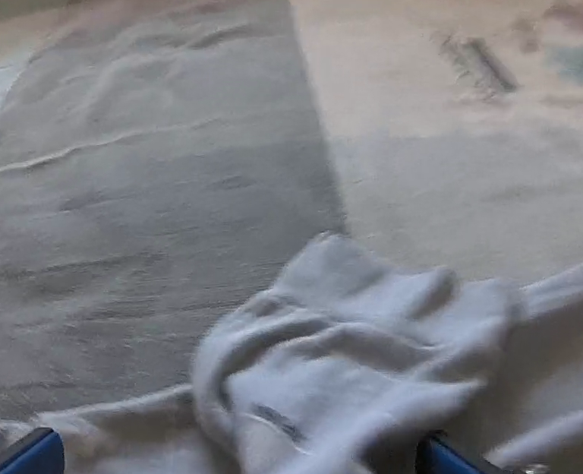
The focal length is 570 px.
Query: What is the Euclidean distance between the pale grey cotton shirt at column 398, row 366 and the surface at column 581, row 209?
Result: 5.4 inches
Query: hey which is further back, the pale grey cotton shirt at column 398, row 366 or the surface at column 581, row 209
Result: the surface at column 581, row 209
Query: If I drew a straight line from the surface at column 266, row 86 to the surface at column 449, row 97, how long would it be?
Result: 4.4 inches
Query: Is it the surface at column 266, row 86 or the surface at column 331, row 349 that's farther from the camera?
Result: the surface at column 266, row 86
Query: Report the depth value at the surface at column 290, row 337.
Result: 7.6 inches
Query: which is deeper the surface at column 23, row 126 or the surface at column 291, row 439
Result: the surface at column 23, row 126
